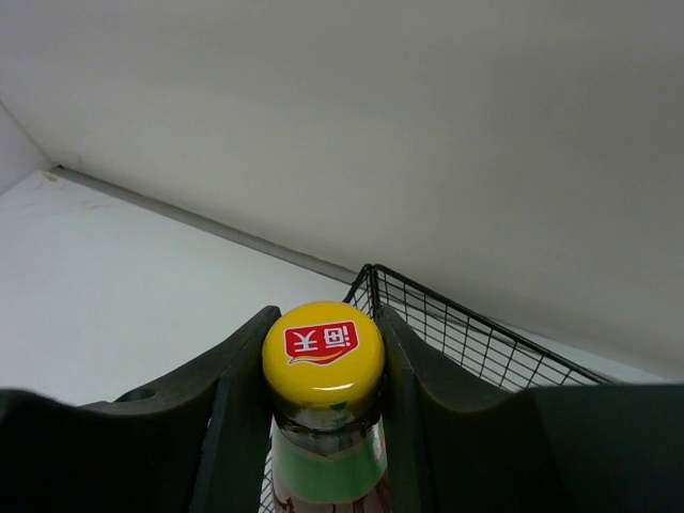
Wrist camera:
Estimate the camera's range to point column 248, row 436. 94 mm
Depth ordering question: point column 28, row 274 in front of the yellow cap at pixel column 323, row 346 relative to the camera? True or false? False
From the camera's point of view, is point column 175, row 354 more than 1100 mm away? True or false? False
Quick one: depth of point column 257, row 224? 585 mm
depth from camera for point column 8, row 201 712 mm
